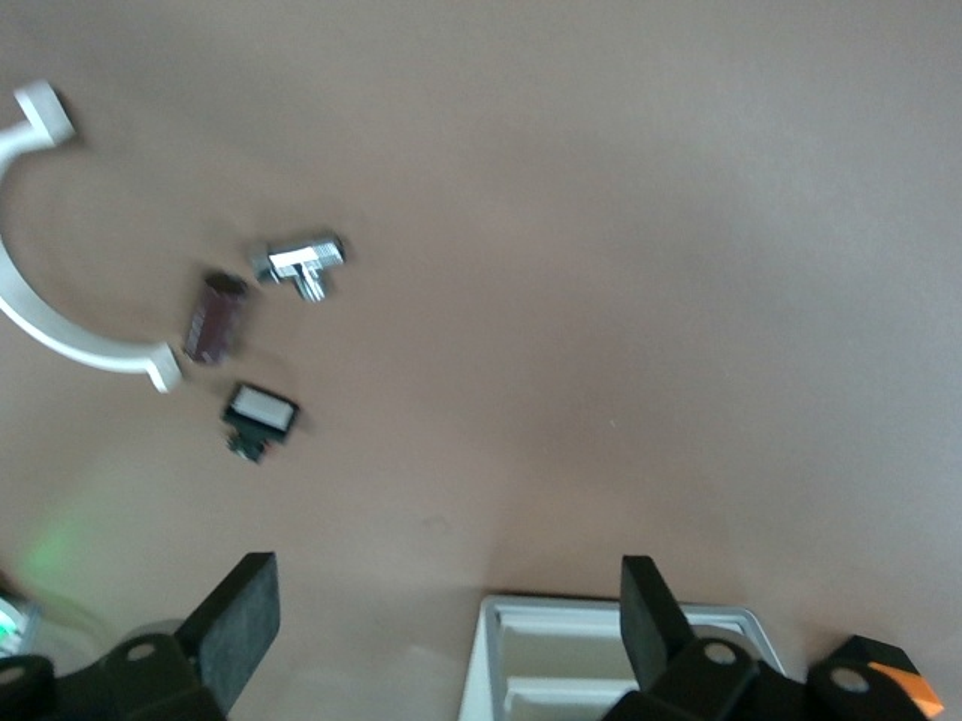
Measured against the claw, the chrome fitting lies left.
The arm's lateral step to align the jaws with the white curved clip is 29.1cm to the left.
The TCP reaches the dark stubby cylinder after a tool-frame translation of 17.1cm to the left, 7.6cm up and 23.1cm forward.
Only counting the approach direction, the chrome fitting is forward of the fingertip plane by 22.4cm.
